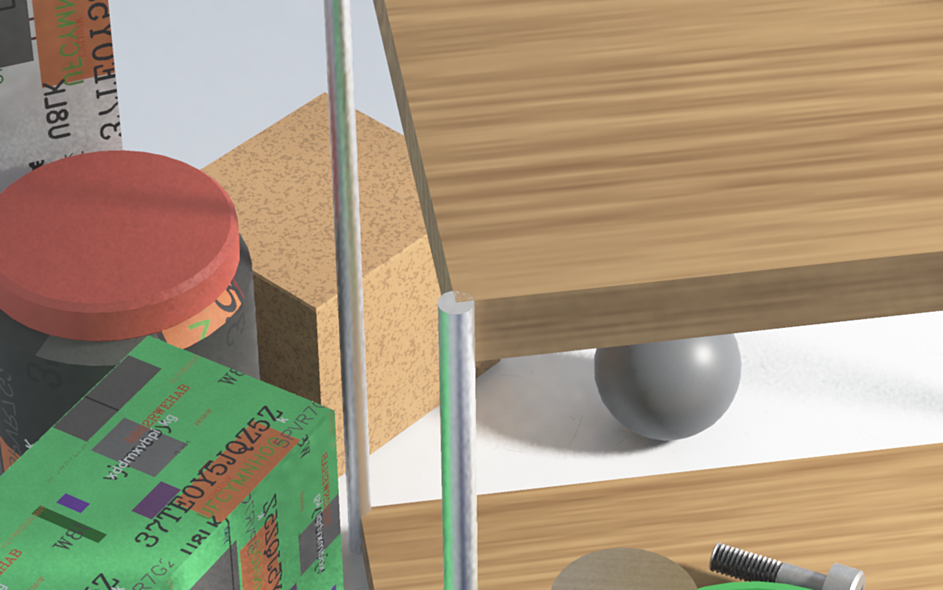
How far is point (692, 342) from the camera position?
109.7 centimetres

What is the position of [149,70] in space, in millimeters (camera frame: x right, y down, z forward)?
(-254, -177, 2549)

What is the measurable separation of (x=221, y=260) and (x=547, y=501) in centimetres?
15.8

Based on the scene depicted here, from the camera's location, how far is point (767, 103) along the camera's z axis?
76.9 cm

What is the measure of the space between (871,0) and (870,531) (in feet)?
1.008

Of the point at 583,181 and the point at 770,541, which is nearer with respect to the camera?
the point at 583,181

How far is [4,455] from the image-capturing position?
1.030 meters

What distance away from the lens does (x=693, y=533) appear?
42.02 inches

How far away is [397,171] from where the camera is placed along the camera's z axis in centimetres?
111.9

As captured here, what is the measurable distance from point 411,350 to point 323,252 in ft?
0.176

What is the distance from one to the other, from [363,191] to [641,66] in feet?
1.112

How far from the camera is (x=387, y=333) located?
3.604 feet

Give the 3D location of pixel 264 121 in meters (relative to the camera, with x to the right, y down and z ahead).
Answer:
(-0.160, -0.134, 2.496)

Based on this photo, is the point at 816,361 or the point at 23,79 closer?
the point at 23,79

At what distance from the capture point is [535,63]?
2.566ft

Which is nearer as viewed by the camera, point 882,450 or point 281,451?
point 281,451

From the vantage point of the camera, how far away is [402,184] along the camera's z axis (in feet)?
3.652
